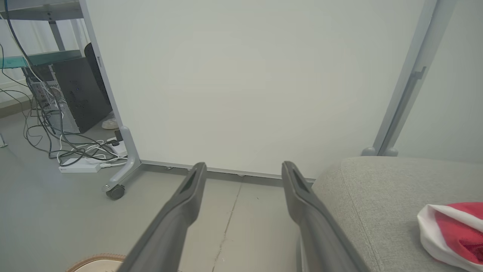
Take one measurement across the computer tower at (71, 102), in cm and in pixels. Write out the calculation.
Actual span ≈ 44.2 cm
Edges: (58, 61), (82, 133)
Span in the image = √((82 - 58)² + (133 - 61)²) = 76 px
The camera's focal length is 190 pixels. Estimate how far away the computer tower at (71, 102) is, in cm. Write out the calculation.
Depth = focal length × actual span / span in the image = 190 × 44.2 / 76 = 110.5 cm
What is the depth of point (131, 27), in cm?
54.5
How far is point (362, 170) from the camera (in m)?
0.331
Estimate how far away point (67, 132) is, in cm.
115.6
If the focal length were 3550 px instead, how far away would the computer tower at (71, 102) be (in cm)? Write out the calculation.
Depth = focal length × actual span / span in the image = 3550 × 44.2 / 76 = 2064.6 cm
